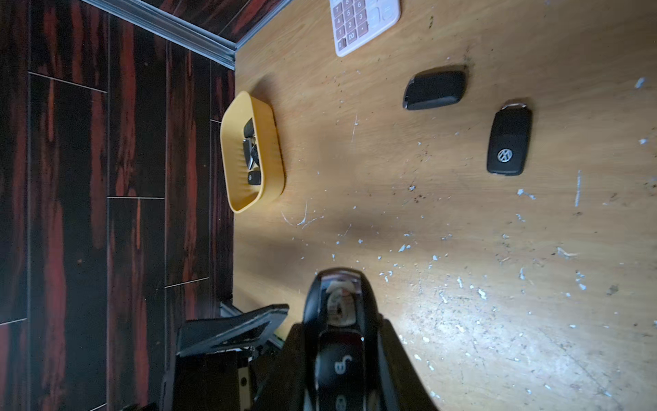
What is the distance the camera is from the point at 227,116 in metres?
0.573

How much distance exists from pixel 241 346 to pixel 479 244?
0.866 ft

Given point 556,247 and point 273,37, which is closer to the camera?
point 556,247

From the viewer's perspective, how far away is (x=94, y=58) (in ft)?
1.700

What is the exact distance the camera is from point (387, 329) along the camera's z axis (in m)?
0.074

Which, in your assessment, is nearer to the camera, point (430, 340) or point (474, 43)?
point (474, 43)

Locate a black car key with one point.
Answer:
(339, 320)

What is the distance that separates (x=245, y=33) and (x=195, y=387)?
77.6cm

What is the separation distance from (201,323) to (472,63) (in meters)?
0.365

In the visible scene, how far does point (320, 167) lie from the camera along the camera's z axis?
0.442m

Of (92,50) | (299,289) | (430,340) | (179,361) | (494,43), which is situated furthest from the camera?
(92,50)

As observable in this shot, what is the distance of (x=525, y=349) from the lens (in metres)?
0.238

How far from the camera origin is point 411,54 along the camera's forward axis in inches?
12.61

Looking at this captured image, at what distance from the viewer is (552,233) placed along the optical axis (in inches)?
8.85

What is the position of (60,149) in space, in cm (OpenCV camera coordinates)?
(-57.5, -10.6, 48.3)

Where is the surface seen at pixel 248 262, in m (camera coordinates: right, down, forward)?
(-0.228, 0.149, 0.624)

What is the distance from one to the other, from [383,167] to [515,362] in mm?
262

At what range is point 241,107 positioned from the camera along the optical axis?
0.554 meters
